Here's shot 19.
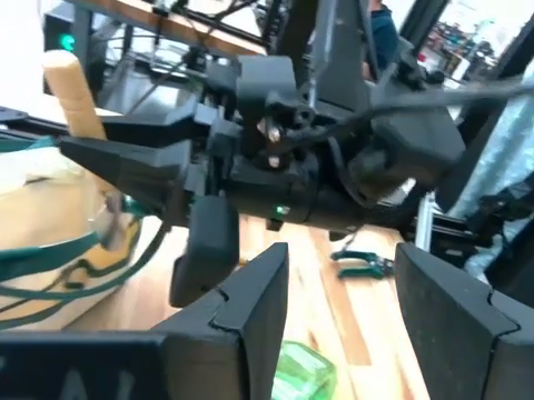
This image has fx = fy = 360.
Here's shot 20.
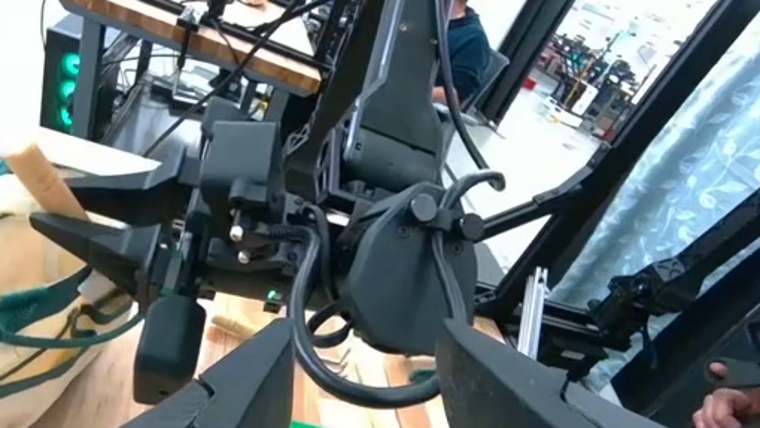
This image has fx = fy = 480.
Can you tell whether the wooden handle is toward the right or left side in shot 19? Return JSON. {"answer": "left"}
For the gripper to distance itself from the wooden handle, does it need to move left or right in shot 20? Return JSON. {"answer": "right"}
